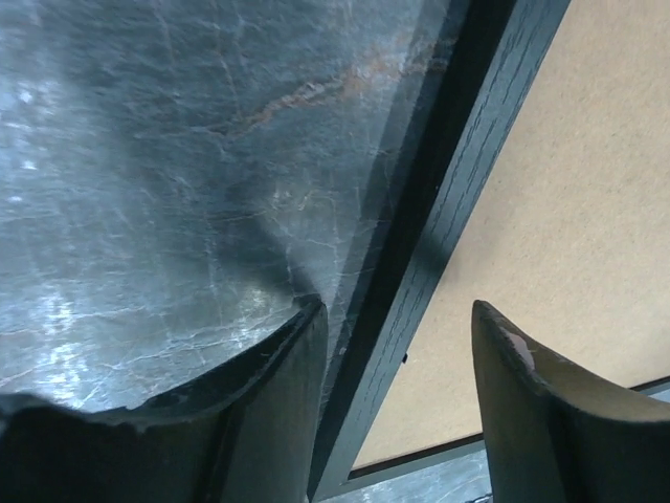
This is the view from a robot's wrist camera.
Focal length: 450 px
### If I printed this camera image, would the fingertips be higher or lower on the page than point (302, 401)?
higher

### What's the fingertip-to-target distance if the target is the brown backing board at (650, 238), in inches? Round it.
5 inches

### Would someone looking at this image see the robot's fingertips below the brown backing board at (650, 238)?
yes

